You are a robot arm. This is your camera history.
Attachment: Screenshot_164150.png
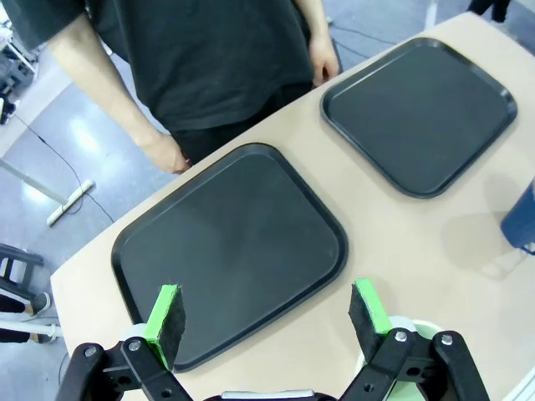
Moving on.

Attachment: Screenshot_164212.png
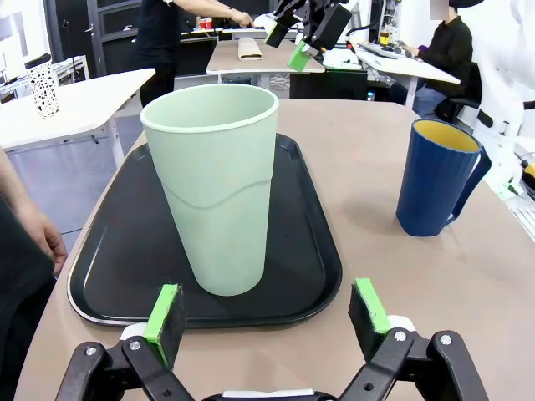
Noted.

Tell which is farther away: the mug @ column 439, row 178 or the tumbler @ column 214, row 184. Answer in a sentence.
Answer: From the camera's viewpoint, the farther of the mug @ column 439, row 178 and the tumbler @ column 214, row 184 is the mug.
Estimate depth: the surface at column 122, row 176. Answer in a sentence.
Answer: The estimated depth of the surface at column 122, row 176 from the camera is 15.8 inches.
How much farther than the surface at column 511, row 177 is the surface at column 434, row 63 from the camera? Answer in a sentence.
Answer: The distance from the camera to the surface at column 434, row 63 minus the distance to the surface at column 511, row 177 comes out to 56.0 inches.
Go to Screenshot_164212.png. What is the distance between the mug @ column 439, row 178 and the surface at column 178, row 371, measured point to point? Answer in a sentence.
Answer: The estimated distance from the surface at column 178, row 371 to the mug @ column 439, row 178 is 11.3 inches.
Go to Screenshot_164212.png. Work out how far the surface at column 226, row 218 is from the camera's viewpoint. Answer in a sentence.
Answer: The camera is separated from the surface at column 226, row 218 by 7.7 inches.
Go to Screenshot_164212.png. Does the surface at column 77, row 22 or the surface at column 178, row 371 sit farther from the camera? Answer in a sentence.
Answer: Given the surface at column 77, row 22 and the surface at column 178, row 371, the farther one from the lens is the surface at column 77, row 22.
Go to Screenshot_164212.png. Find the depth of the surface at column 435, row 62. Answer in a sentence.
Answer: The camera depth at the surface at column 435, row 62 is 78.4 inches.
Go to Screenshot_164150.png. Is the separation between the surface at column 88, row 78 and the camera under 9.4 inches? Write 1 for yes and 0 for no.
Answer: 0
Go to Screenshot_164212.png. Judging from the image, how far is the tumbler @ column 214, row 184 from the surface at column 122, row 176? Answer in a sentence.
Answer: Taking depth into account, the tumbler @ column 214, row 184 and the surface at column 122, row 176 are 11.4 inches apart.
